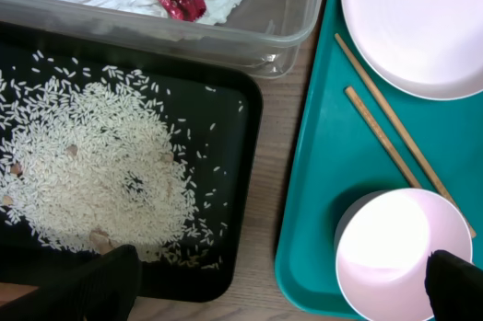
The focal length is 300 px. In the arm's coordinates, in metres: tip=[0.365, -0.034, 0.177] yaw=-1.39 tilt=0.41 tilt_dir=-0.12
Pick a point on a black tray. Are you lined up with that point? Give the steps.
Black tray: at (24, 264)
Spot straight below the gripper: (257, 179)
Error right in the image ≈ -0.196 m
Error up in the image ≈ -0.070 m
Image right, in the arm's axes = (cos(yaw), sin(yaw)) = (cos(-1.39), sin(-1.39)) = (0.180, -0.984)
Image up, in the arm's axes = (-sin(yaw), cos(yaw)) = (0.984, 0.180)
Move = error right × image right + error up × image up = -0.196 × (0.180, -0.984) + (-0.070) × (0.984, 0.180) = (-0.104, 0.180) m
New position = tip + move = (0.365, -0.034) + (-0.104, 0.180) = (0.261, 0.146) m
Length of the move = √((-0.104)² + 0.180²) = 0.208 m
Lined up (within 0.02 m)? 0.208 ≥ 0.02, so no
